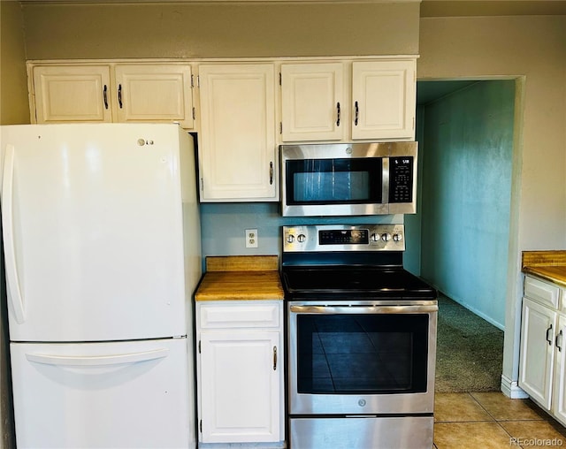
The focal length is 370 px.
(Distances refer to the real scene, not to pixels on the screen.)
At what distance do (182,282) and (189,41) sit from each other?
52.9 inches

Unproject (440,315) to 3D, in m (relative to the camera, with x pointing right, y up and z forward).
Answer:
(1.72, -1.00, 4.03)

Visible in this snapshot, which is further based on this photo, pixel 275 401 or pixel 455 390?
pixel 455 390

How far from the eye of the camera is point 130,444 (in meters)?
1.80

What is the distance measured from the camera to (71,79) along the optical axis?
2080 millimetres

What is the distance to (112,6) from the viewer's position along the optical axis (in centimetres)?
204

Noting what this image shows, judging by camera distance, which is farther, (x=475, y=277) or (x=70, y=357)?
(x=475, y=277)

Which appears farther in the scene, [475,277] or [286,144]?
[475,277]

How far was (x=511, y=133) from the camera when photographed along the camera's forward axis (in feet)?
11.2

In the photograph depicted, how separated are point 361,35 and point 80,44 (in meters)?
1.57

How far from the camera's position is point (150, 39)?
207cm

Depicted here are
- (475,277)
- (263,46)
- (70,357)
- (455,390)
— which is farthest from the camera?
(475,277)

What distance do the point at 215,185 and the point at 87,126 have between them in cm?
74

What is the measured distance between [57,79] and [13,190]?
0.81 m

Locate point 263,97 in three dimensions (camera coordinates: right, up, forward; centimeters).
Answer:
(-11, 73, 212)

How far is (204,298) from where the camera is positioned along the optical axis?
6.23 feet

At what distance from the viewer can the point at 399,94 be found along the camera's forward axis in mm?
2109

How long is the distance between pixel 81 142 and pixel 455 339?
3371 millimetres

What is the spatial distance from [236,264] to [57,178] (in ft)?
3.79

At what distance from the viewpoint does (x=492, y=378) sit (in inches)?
107

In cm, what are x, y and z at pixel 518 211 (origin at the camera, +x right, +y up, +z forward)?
(153, 8, 239)

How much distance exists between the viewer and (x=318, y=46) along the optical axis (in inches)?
82.3

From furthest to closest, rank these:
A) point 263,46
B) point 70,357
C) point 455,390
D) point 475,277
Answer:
point 475,277 → point 455,390 → point 263,46 → point 70,357
